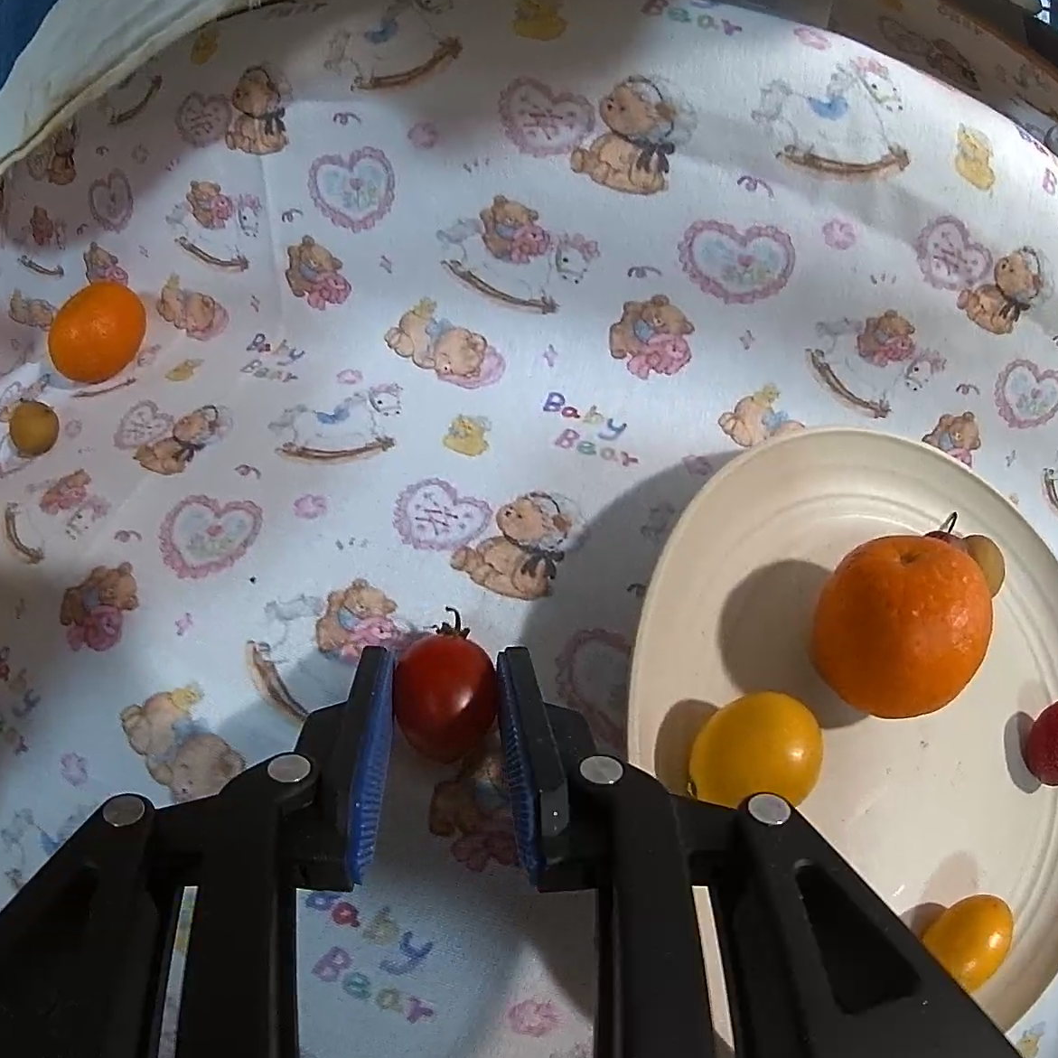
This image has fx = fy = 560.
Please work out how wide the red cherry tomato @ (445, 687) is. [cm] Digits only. 2.5
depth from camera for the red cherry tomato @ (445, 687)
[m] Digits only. 0.112
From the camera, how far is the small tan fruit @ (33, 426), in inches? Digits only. 7.2
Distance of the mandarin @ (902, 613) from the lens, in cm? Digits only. 8.8
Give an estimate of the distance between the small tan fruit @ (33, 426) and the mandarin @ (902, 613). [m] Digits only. 0.295
